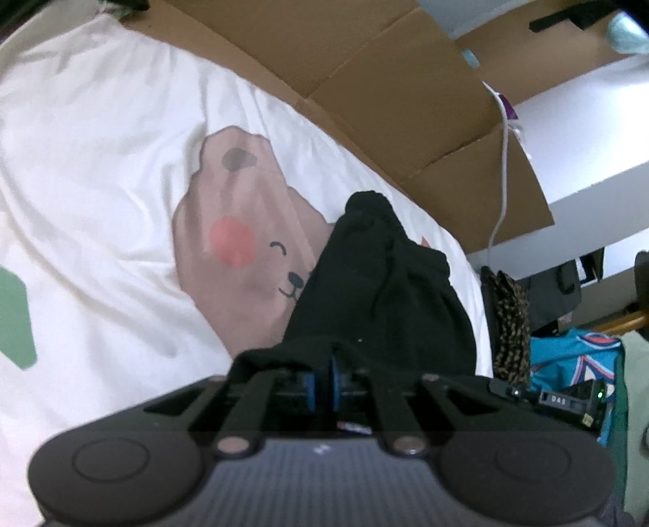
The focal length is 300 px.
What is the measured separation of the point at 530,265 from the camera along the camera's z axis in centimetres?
58.8

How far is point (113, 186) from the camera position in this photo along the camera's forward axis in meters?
0.14

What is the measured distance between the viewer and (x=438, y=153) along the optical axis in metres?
0.40

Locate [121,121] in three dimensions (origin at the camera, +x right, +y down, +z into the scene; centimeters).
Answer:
(-13.6, -11.0, 14.7)

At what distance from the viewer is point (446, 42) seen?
0.27 m

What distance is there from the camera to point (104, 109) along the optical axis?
5.41 inches

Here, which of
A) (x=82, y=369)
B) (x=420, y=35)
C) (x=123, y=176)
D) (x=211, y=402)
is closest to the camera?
(x=211, y=402)

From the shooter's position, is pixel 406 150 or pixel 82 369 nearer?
pixel 82 369

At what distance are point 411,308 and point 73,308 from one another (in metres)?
0.25

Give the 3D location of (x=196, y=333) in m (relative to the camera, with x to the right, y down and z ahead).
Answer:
(-0.070, 0.027, 0.155)

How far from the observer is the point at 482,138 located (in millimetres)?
353

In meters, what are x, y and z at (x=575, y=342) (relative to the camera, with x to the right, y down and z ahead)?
(0.637, 0.147, 0.544)

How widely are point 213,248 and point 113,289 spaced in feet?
0.23

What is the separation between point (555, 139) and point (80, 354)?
778mm

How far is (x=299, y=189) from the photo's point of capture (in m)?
0.26

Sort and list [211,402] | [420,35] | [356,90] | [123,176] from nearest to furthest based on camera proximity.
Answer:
[211,402] → [123,176] → [420,35] → [356,90]

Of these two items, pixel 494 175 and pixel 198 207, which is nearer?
pixel 198 207

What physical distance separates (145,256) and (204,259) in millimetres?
38

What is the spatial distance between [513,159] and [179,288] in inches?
18.08

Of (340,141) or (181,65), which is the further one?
(340,141)

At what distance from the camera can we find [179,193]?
16.7cm

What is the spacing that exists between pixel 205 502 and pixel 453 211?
0.54 m

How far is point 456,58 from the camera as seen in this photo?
0.28 meters
